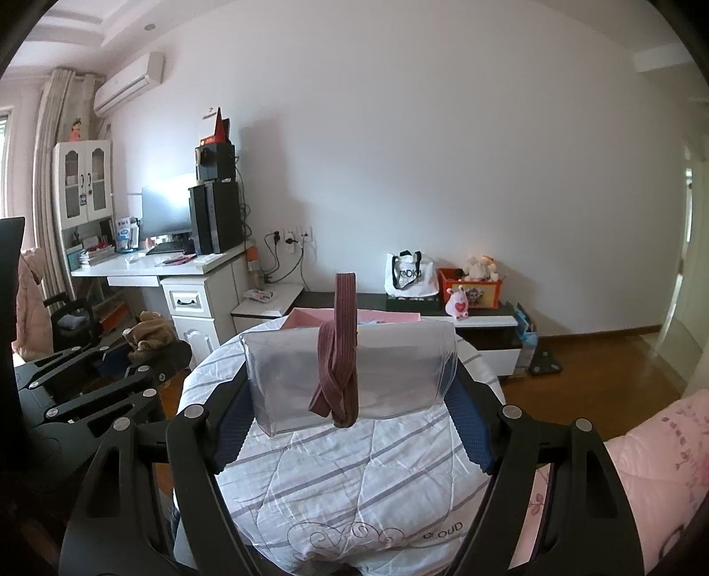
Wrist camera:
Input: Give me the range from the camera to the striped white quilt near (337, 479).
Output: 0.27 meters
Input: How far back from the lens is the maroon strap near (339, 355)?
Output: 0.08 meters
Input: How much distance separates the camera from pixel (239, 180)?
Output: 1.51 meters
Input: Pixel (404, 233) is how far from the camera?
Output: 1.53 meters
